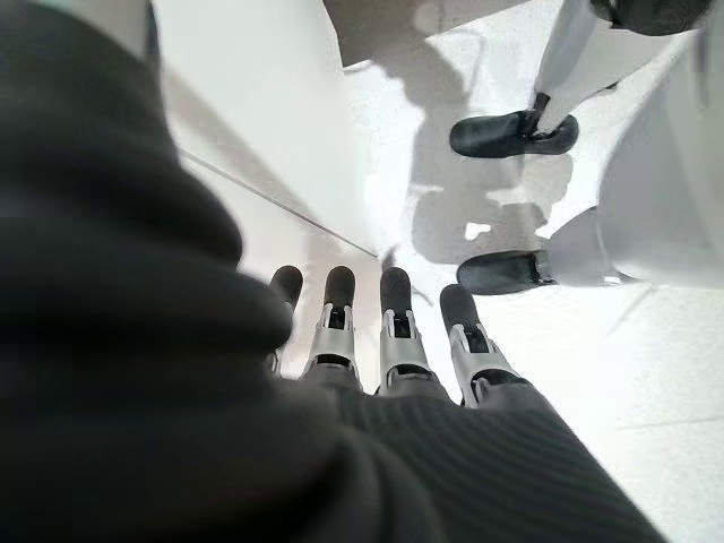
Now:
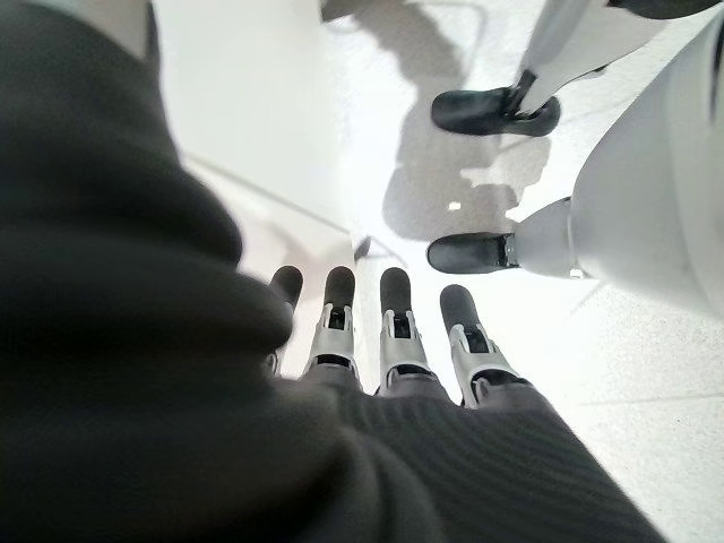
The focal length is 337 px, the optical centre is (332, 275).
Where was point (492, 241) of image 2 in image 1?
[522, 258]
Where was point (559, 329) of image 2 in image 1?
[603, 346]
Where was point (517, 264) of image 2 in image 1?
[550, 279]
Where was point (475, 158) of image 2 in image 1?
[498, 180]
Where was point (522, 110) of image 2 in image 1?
[539, 130]
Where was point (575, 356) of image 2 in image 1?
[623, 375]
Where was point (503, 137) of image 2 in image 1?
[524, 157]
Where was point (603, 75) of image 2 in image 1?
[616, 91]
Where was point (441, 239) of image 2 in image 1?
[470, 260]
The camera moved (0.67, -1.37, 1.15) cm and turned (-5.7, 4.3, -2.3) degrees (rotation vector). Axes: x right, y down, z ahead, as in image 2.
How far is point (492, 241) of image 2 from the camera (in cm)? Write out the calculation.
In image 1: (522, 258)
Lens distortion: small
Without the rotation = (522, 258) rotated by (5.7, -4.3, 2.3) degrees = (493, 232)
Disparity in y = 232 - 241 = -9 px, too small to triangulate
Estimated depth ≈ 47.3 cm
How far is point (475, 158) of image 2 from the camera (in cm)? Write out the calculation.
In image 1: (498, 180)
Lens distortion: small
Without the rotation = (498, 180) rotated by (5.7, -4.3, 2.3) degrees = (477, 153)
Disparity in y = 153 - 158 = -5 px, too small to triangulate
Estimated depth ≈ 52.2 cm
